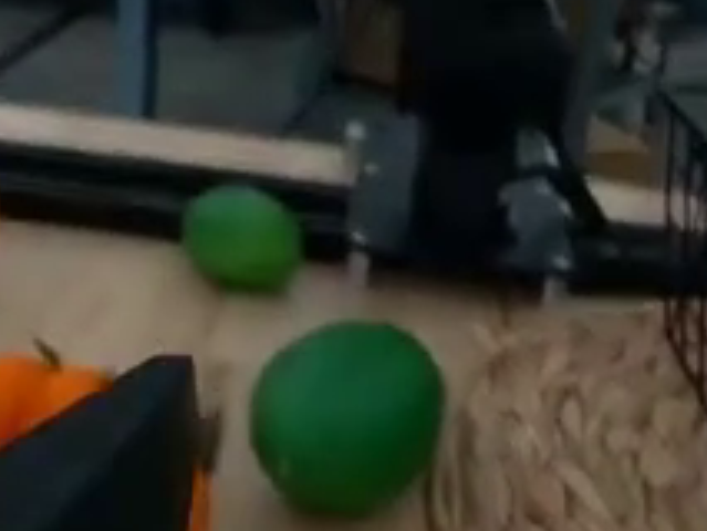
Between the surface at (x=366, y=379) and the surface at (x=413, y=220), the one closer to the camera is the surface at (x=366, y=379).
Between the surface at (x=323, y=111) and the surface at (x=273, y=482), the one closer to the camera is the surface at (x=273, y=482).
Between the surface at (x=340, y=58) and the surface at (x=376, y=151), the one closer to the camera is the surface at (x=376, y=151).
